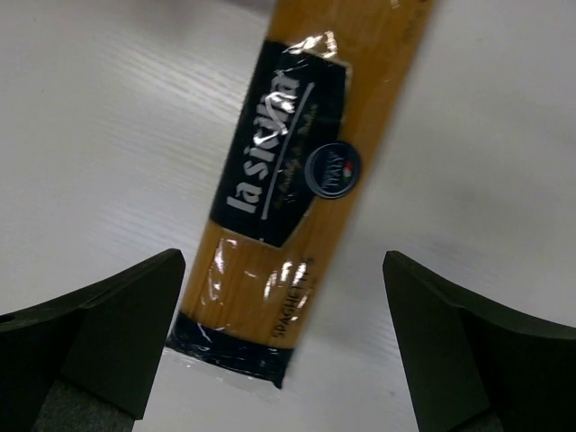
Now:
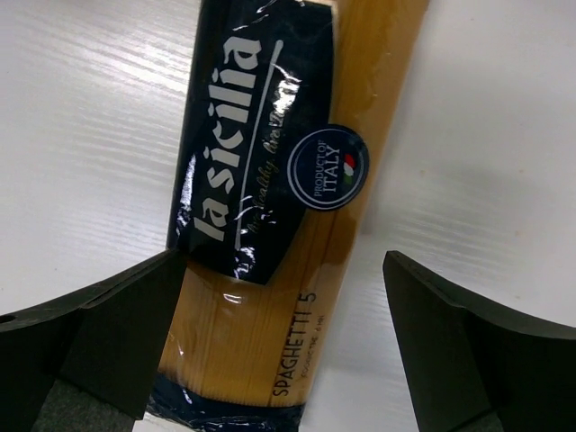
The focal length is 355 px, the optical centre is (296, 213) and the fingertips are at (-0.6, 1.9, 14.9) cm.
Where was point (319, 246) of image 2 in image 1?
[321, 223]
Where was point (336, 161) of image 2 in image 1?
[339, 165]
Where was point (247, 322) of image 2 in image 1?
[263, 274]
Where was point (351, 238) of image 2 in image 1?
[344, 220]
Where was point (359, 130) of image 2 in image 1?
[357, 147]
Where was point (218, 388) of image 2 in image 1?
[230, 326]
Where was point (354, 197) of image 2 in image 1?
[349, 192]
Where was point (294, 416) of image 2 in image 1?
[284, 359]
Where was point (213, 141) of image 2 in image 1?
[253, 143]
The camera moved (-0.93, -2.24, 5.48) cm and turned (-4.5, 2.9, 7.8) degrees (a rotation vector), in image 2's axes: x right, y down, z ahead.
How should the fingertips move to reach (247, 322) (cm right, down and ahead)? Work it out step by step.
In image 1: (263, 274)
Lens distortion: small
Without the rotation = (263, 274) rotated by (4.5, -2.9, -7.8) degrees = (252, 251)
Disparity in y = 251 − 322 = -71 px
Pixels from centre = 251 − 213 = 38 px
Depth = (focal length × move down − pixels from centre × move ahead) ÷ disparity = (355 × (-2.24) − 38 × 5.48) ÷ (-71) = (-795.2 − 208.24) ÷ (-71) = -1003.44 ÷ (-71) = 14.1 cm
Right of the camera = (x − centre x) × depth ÷ focal length = (247 − 296) × 14.1 ÷ 355 = -1.9 cm
Down from the camera = (y − centre y) × depth ÷ focal length = (322 − 213) × 14.1 ÷ 355 = 4.3 cm
Offset = (right, down, depth) − fingertips = (-1.9, 4.3, 14.1) − (-0.6, 1.9, 14.9) = (-1.3, 2.4, -0.8) cm
Between the fingers? yes
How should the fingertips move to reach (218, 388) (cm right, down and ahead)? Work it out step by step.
In image 1: (230, 326)
Lens distortion: small
Without the rotation = (230, 326) rotated by (4.5, -2.9, -7.8) degrees = (227, 306)
Disparity in y = 306 − 388 = -82 px
Pixels from centre = 306 − 213 = 93 px
Depth = (focal length × move down − pixels from centre × move ahead) ÷ disparity = (355 × (-2.24) − 93 × 5.48) ÷ (-82) = (-795.2 − 509.64) ÷ (-82) = -1304.84 ÷ (-82) = 15.9 cm
Right of the camera = (x − centre x) × depth ÷ focal length = (218 − 296) × 15.9 ÷ 355 = -3.5 cm
Down from the camera = (y − centre y) × depth ÷ focal length = (388 − 213) × 15.9 ÷ 355 = 7.8 cm
Offset = (right, down, depth) − fingertips = (-3.5, 7.8, 15.9) − (-0.6, 1.9, 14.9) = (-2.9, 5.9, 1.0) cm
Between the fingers? no
